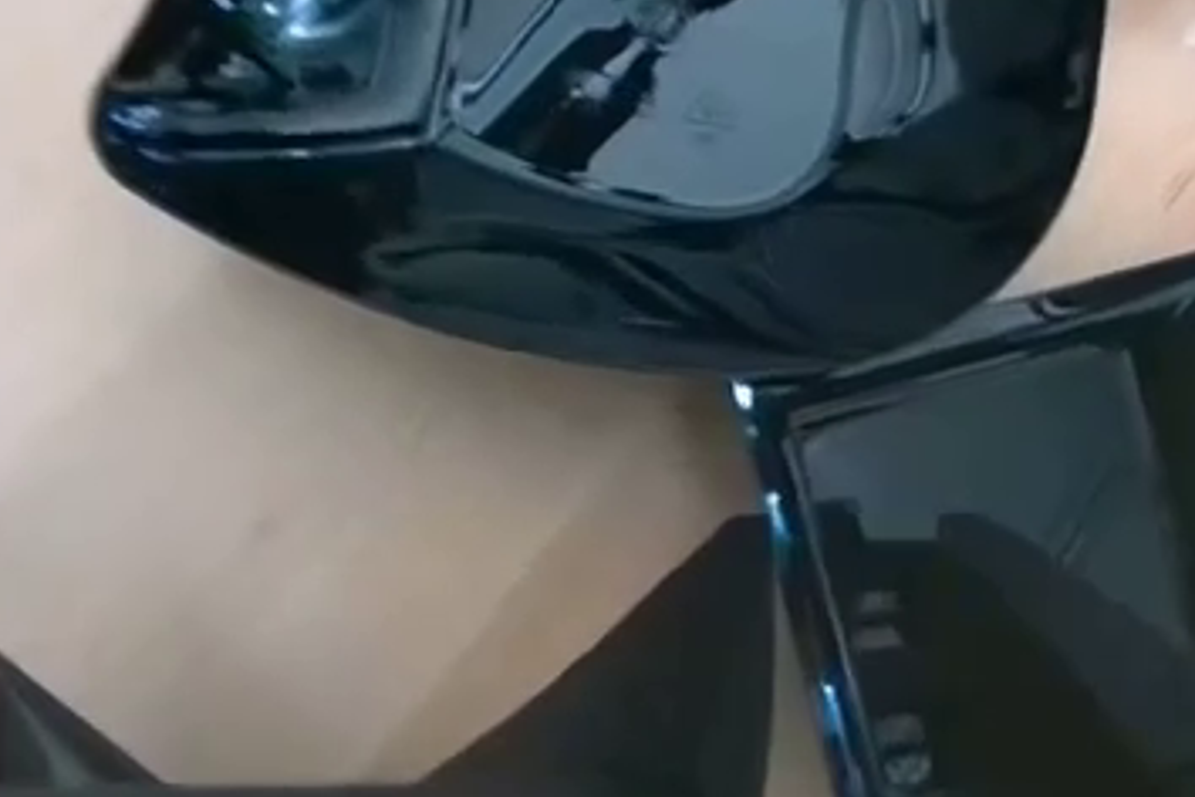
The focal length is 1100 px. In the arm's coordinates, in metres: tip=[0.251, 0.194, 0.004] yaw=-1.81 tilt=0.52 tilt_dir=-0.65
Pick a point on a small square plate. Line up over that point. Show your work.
Small square plate: pixel (1075, 501)
Spot straight below the gripper: (864, 555)
Error right in the picture ~ 0.024 m
Error up in the picture ~ 0.006 m
Picture right, in the arm's axes = (cos(yaw), sin(yaw)) = (cos(-1.81), sin(-1.81)) = (-0.237, -0.972)
Picture up, in the arm's axes = (-sin(yaw), cos(yaw)) = (0.972, -0.237)
Move = error right * picture right + error up * picture up = 0.024 * (-0.237, -0.972) + 0.006 * (0.972, -0.237) = (0.000, -0.025) m
New position = tip + move = (0.251, 0.194) + (0.000, -0.025) = (0.251, 0.169) m
Distance to move = sqrt(0.000**2 + (-0.025)**2) = 0.025 m
Lined up already (within 0.02 m)? 0.025 >= 0.02, so no
